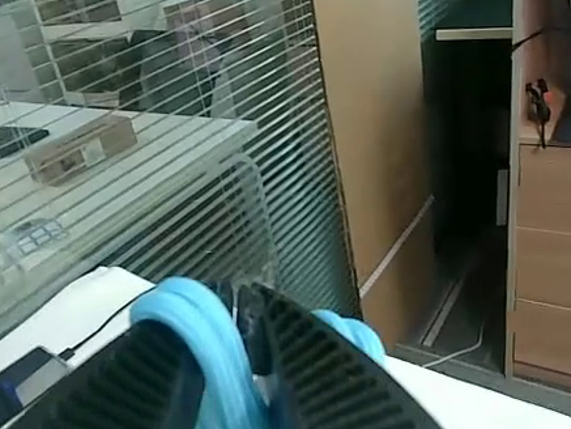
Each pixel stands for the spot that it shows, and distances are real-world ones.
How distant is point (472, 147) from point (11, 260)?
1591mm

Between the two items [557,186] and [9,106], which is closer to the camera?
[9,106]

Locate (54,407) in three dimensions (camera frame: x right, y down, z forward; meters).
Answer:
(-0.036, 0.030, 0.091)

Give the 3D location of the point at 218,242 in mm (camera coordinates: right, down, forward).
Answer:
(-124, 52, 1093)

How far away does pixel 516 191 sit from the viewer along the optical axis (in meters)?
1.354

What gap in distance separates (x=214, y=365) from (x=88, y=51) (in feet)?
2.605

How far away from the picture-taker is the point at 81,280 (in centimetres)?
79.3

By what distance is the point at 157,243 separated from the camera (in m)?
0.967

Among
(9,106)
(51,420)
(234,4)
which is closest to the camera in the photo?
(51,420)

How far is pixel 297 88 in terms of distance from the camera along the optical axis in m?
1.213

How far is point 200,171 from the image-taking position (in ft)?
3.367

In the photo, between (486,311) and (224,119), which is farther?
(486,311)

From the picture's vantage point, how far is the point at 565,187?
1.305 metres

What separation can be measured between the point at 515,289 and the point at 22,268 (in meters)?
1.151

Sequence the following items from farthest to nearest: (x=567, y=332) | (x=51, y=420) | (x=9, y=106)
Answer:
(x=567, y=332) > (x=9, y=106) > (x=51, y=420)

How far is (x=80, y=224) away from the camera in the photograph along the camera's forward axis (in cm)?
84.5

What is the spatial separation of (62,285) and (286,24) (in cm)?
66.3

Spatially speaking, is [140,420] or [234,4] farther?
[234,4]

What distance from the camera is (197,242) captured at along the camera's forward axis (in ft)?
3.439

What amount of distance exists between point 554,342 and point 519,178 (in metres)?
0.444

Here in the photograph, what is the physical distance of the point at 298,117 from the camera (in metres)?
1.230

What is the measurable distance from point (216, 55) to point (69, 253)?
0.424 metres

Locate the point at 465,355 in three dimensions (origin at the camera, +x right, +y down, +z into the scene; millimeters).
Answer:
(504, 393, 1673)
